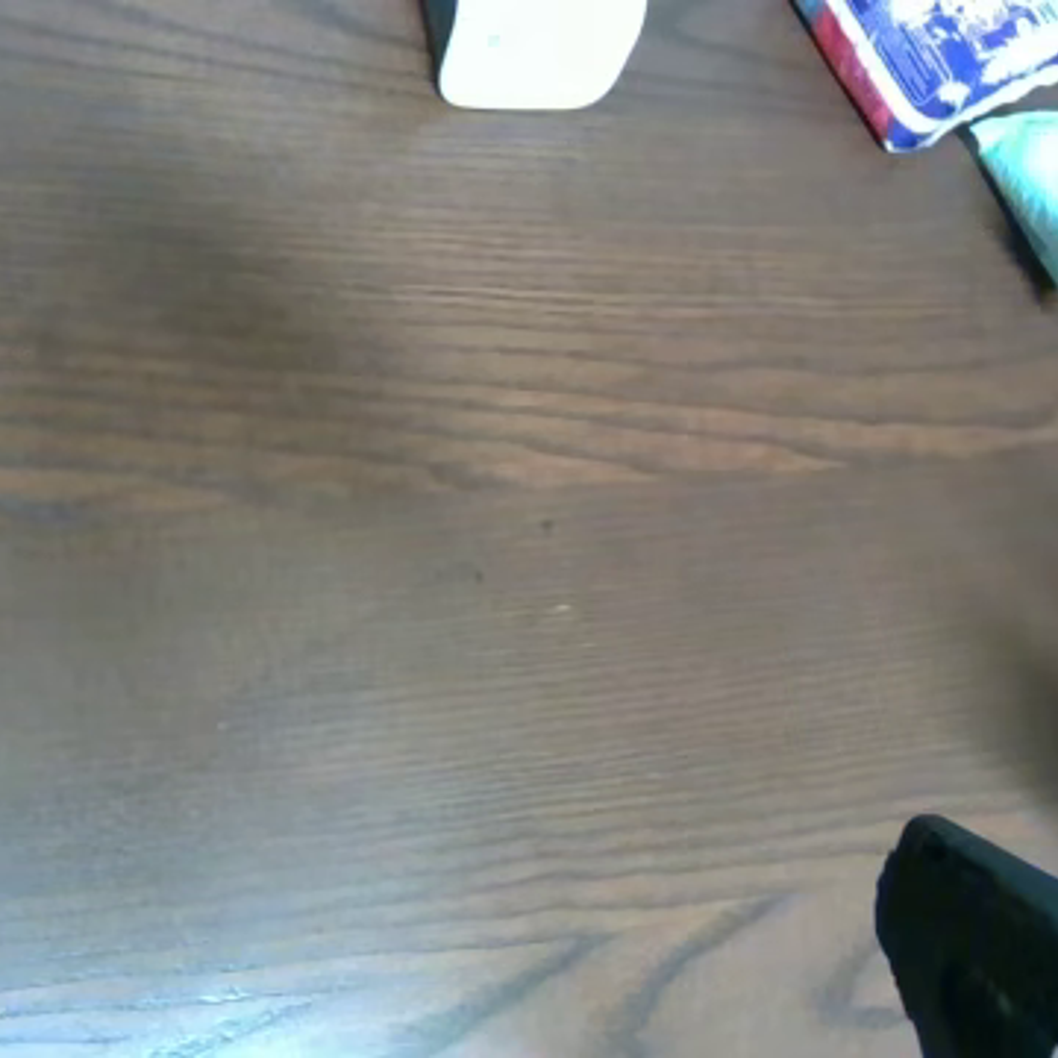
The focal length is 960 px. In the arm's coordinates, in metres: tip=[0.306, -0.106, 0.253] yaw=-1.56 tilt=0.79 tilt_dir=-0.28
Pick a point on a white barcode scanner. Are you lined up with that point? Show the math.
White barcode scanner: at (533, 54)
Spot straight below the gripper: (196, 831)
Offset right in the image ≈ 0.117 m
Offset up in the image ≈ 0.330 m
Image right, in the arm's axes = (cos(yaw), sin(yaw)) = (cos(-1.56), sin(-1.56)) = (0.011, -1.000)
Image up, in the arm's axes = (-sin(yaw), cos(yaw)) = (1.000, 0.011)
Move = offset right * image right + offset up * image up = 0.117 * (0.011, -1.000) + 0.330 * (1.000, 0.011) = (0.331, -0.113) m
Target = tip + move = (0.306, -0.106) + (0.331, -0.113) = (0.637, -0.219) m
Length of the move = sqrt(0.331^2 + (-0.113)^2) = 0.350 m
Lined up (within 0.02 m)? 0.350 >= 0.02, so no
